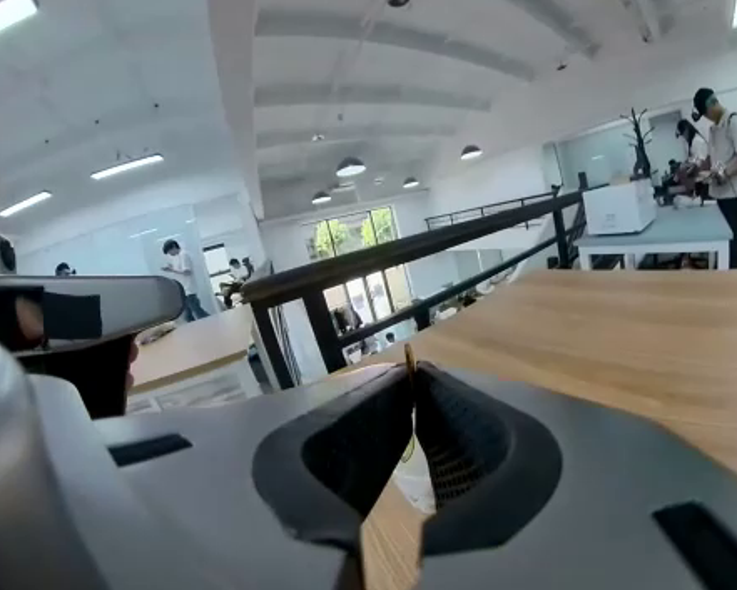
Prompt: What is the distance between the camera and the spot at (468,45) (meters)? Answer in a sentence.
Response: It's 2.50 m away.

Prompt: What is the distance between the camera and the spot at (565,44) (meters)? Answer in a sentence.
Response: It's 2.08 m away.

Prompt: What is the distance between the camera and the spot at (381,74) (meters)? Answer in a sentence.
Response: It's 3.18 m away.

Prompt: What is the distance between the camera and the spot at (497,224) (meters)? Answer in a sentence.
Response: It's 0.91 m away.

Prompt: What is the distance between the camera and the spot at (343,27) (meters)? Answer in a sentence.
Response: It's 2.05 m away.

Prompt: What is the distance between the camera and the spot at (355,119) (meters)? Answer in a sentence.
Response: It's 4.50 m away.

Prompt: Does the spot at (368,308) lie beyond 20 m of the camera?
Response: No.

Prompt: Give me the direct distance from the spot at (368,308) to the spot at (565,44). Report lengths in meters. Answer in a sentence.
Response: I'd say 8.12 m.

